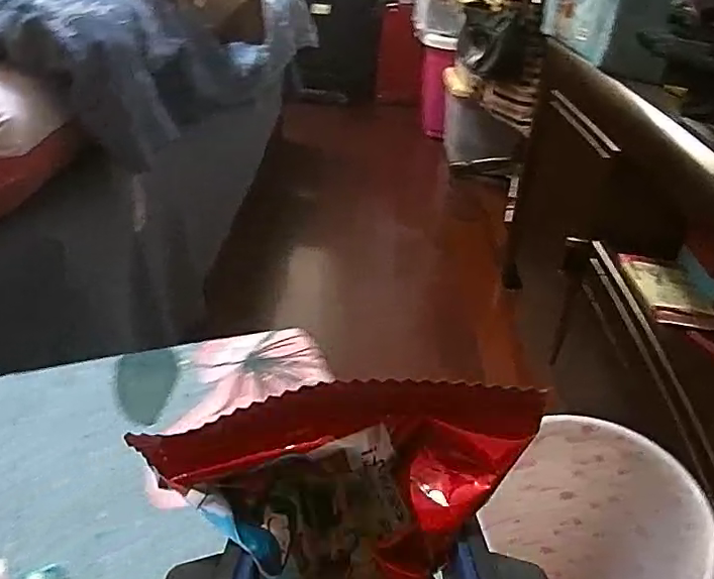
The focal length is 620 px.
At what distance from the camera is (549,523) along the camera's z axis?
57.8cm

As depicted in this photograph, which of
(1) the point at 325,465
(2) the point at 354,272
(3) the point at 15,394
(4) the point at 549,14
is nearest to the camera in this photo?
(1) the point at 325,465

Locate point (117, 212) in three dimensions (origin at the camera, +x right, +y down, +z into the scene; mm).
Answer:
(-250, -85, 615)

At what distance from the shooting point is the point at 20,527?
0.929ft

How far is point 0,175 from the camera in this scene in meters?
0.492

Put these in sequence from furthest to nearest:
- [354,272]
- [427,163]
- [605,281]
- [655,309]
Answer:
[427,163] → [354,272] → [605,281] → [655,309]

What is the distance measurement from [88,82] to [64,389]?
290 millimetres

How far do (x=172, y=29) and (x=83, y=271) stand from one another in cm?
33.4

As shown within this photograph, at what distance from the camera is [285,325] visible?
134.1cm

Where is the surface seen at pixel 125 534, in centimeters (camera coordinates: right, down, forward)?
(-12.2, 12.7, 29.1)

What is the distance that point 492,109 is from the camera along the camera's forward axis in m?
1.858

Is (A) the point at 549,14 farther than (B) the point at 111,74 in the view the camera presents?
Yes

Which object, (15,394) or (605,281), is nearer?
(15,394)

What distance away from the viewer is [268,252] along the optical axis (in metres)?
1.593

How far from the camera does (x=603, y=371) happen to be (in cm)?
89.7

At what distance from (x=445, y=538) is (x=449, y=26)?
2.399m

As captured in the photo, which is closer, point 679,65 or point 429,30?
point 679,65

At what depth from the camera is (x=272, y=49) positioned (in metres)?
1.442

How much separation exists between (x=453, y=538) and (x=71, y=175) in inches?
23.52

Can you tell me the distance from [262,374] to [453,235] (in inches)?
56.08

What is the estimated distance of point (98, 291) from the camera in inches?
24.42

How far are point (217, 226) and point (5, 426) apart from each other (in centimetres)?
88.1

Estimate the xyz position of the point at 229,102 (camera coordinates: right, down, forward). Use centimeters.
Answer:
(-23.5, -35.2, 110.2)
